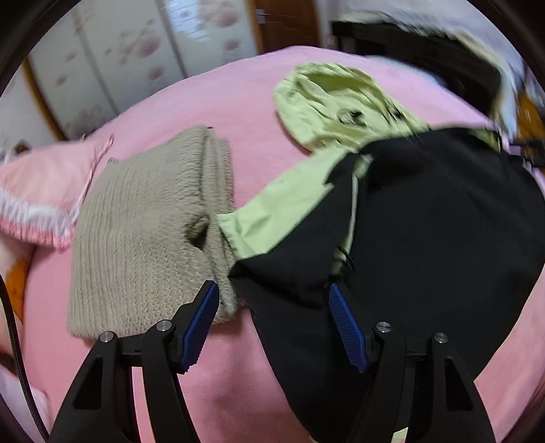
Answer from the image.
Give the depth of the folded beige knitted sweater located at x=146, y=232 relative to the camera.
18.9 cm, roughly.
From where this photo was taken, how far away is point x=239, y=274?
It's roughly 15.0 cm from the lens.
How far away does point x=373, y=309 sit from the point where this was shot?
Looks like 13.2 cm.
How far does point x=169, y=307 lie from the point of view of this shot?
The camera is 14.9 cm from point x=169, y=307.
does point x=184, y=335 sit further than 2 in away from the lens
yes
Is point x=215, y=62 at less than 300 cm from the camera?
yes
